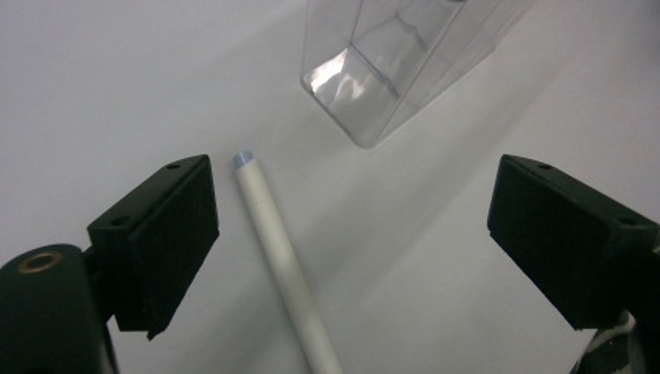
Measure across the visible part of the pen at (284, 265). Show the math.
Physical span ≈ 1.3 cm
Edges: (271, 271), (297, 260)
Span in pixels = sqrt((297 - 271)^2 + (271 - 260)^2) = 28 px
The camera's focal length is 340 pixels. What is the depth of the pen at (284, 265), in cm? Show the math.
Depth = focal length * physical span / span in pixels = 340 * 1.3 / 28 = 15.8 cm
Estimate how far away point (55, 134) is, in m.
0.173
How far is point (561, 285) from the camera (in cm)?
7.5
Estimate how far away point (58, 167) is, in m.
0.168
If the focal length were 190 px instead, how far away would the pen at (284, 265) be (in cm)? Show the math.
Depth = focal length * physical span / span in pixels = 190 * 1.3 / 28 = 8.8 cm
